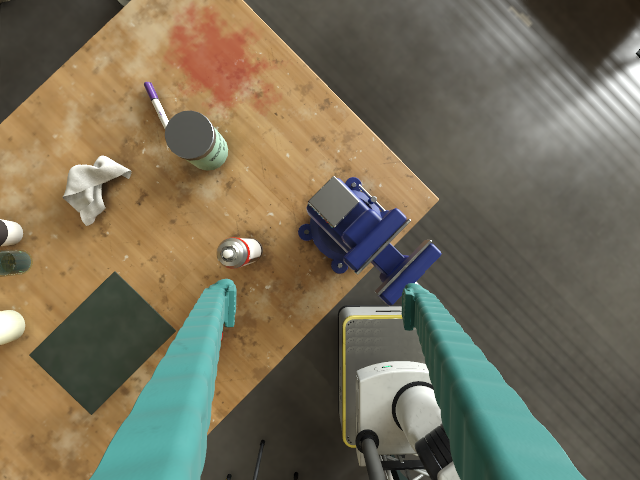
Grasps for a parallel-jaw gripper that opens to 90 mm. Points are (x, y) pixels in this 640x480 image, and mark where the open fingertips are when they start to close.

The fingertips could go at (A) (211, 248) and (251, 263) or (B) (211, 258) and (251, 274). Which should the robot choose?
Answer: A

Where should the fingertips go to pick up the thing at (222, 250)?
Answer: [[221, 269], [243, 238]]

